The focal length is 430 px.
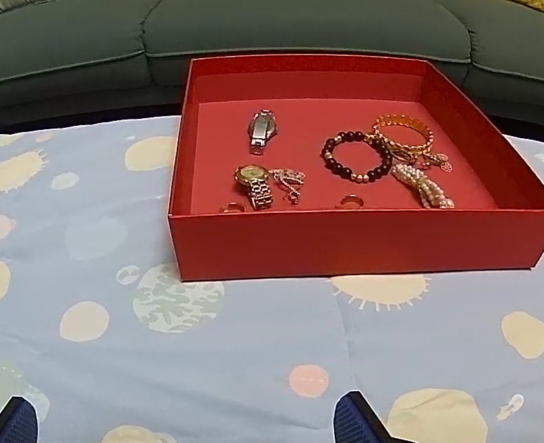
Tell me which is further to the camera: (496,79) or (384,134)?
(496,79)

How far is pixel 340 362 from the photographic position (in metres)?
0.204

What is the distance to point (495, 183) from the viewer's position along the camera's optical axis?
0.304 meters

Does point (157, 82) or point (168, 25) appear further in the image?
point (157, 82)

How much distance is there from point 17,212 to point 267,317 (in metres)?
0.215

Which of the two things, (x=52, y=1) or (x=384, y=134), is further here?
(x=52, y=1)

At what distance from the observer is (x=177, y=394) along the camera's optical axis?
7.38 inches

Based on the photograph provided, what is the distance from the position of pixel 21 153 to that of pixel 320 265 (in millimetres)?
306

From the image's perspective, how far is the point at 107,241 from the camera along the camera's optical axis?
266mm

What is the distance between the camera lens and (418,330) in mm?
220

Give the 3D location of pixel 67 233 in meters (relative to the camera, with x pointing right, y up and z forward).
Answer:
(-0.140, -0.005, 0.272)

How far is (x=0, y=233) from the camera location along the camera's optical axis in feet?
0.898

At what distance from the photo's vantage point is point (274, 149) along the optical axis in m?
0.349

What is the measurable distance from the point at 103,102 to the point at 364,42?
1.922ft

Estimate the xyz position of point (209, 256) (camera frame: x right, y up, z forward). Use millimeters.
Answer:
(-34, -19, 228)

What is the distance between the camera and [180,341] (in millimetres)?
211

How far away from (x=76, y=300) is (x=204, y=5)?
798 millimetres

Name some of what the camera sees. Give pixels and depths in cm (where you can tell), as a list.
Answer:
- red tray (358,243): 23.0 cm
- dark bead bracelet (355,157)
- gold bangle (403,134)
- silver watch (261,129): 34.4 cm
- gold watch (255,184): 28.9 cm
